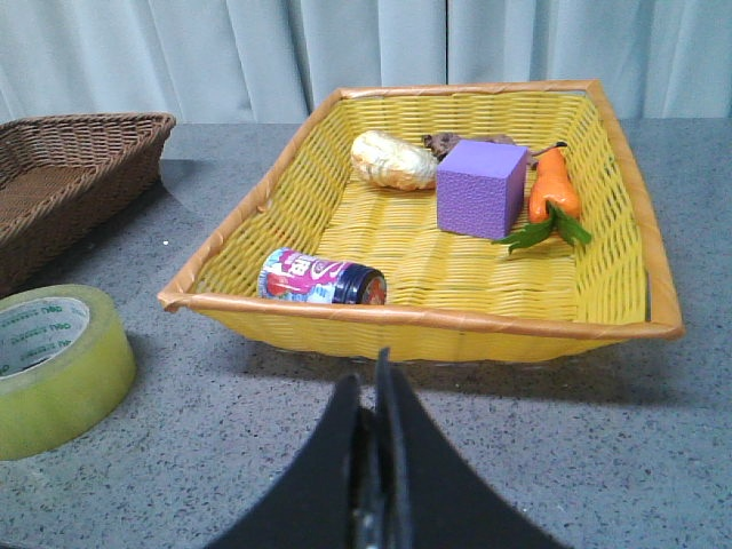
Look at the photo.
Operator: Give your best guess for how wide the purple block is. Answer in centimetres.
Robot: 7.4cm
